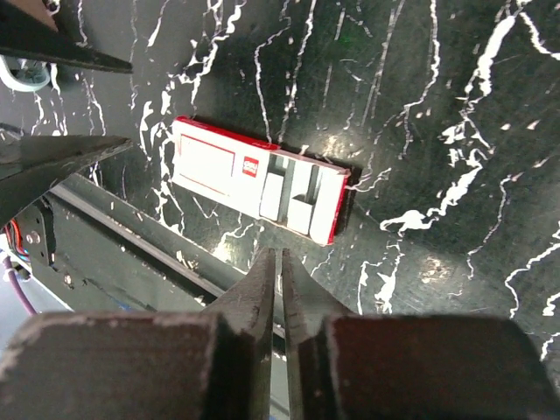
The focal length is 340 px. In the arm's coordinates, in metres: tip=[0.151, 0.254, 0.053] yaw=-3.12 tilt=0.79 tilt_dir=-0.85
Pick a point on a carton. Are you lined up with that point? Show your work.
Carton: pixel (258, 179)
Going straight down, the gripper lands at: (312, 236)
Error right in the image ≈ -0.030 m
Error up in the image ≈ 0.027 m
Image right, in the arm's axes = (cos(yaw), sin(yaw)) = (cos(-3.12), sin(-3.12)) = (-1.000, -0.022)
Image up, in the arm's axes = (-sin(yaw), cos(yaw)) = (0.022, -1.000)
Move = error right × image right + error up × image up = -0.030 × (-1.000, -0.022) + 0.027 × (0.022, -1.000) = (0.031, -0.026) m
Goal = tip + move = (0.151, 0.254) + (0.031, -0.026) = (0.182, 0.228) m
Length of the move = √(0.031² + (-0.026)²) = 0.040 m
Lined up (within 0.02 m)? 0.040 ≥ 0.02, so no
